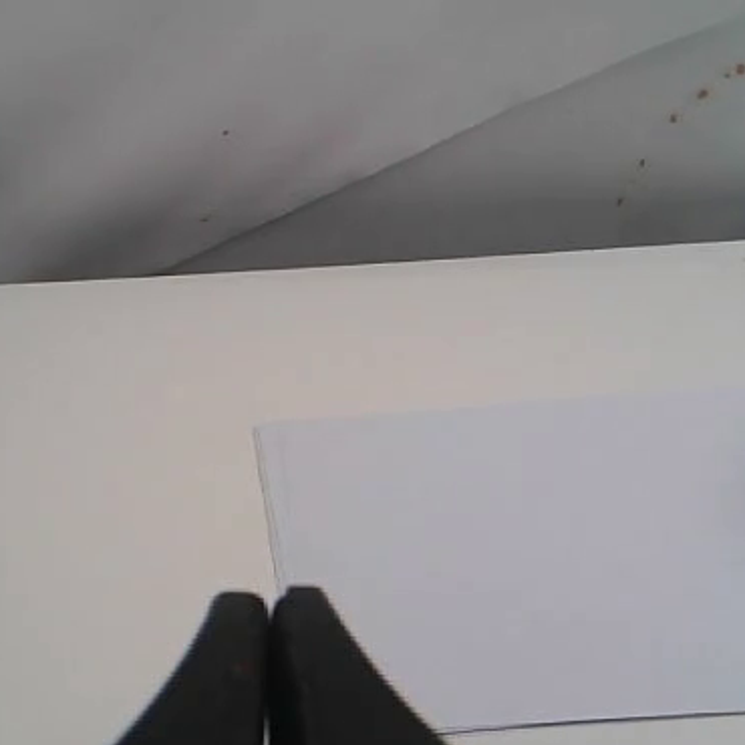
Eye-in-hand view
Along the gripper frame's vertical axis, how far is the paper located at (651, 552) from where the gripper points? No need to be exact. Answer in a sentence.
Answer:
Shift 14 centimeters down.
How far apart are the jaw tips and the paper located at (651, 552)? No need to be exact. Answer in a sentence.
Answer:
The gap is 38 centimeters.
